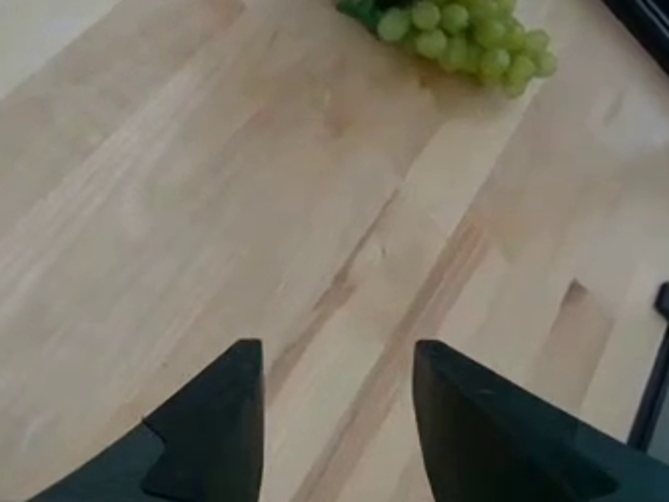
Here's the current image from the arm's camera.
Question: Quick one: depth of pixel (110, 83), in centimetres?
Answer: 32.8 cm

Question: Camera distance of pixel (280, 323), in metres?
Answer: 0.341 m

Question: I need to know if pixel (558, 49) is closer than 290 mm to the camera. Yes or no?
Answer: no

